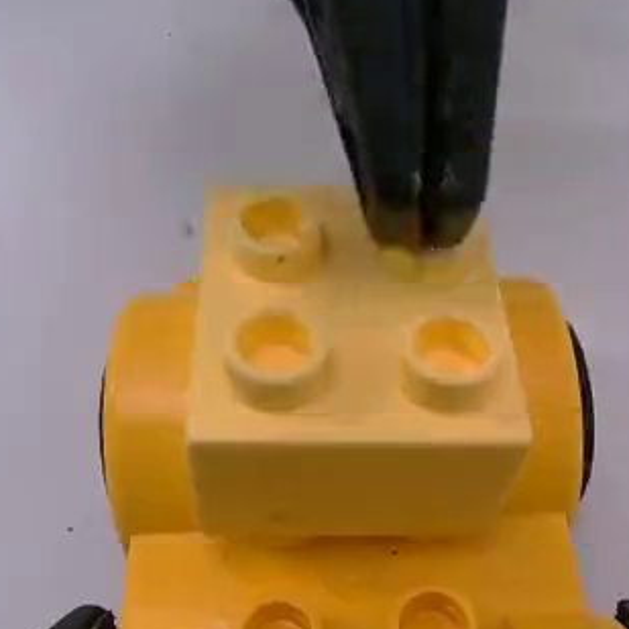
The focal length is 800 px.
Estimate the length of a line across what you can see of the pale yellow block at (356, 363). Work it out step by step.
Actual size ≈ 3.8 cm
Endpoints: (353, 195), (361, 537)
Size in the image = √((361 - 353)² + (537 - 195)²) = 342 px
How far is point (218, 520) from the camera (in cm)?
8.3
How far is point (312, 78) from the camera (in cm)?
18.5
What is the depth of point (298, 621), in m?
0.085
